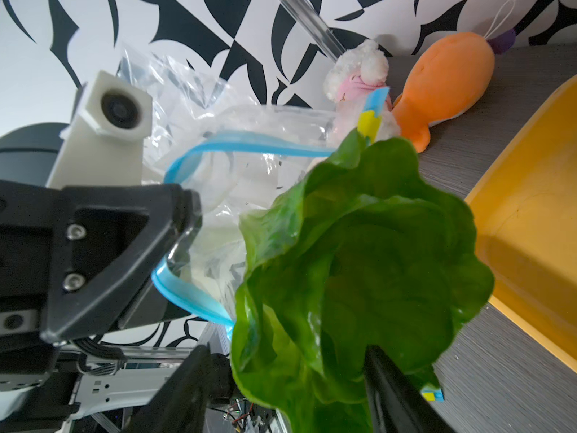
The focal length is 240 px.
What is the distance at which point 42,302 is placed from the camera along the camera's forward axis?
114 millimetres

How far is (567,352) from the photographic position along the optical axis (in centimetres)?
19.9

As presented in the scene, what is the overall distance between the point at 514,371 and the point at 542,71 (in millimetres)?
359

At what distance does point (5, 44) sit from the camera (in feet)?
1.412

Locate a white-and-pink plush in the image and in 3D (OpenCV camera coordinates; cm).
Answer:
(357, 74), at (13.6, -25.9, 47.6)

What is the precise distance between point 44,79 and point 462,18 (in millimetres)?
741

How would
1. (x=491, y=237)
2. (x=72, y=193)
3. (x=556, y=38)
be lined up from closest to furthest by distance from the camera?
(x=72, y=193), (x=491, y=237), (x=556, y=38)

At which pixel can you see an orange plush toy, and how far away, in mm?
(443, 79), 332 mm

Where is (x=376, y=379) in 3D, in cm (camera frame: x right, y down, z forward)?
(2.9, 5.1, 8.0)

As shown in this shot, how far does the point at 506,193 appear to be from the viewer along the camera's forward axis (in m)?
0.285

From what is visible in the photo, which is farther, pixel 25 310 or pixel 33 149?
pixel 33 149

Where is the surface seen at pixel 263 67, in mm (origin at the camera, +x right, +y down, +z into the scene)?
(-64, -352, 619)

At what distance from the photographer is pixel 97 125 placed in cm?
14.3

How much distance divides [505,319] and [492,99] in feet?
0.963

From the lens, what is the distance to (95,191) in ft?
0.368

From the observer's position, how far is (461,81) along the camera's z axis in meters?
0.323

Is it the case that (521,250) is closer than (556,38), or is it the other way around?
(521,250)

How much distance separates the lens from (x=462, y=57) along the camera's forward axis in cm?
31.9

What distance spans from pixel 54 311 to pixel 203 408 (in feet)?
0.246

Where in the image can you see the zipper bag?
(223, 180)
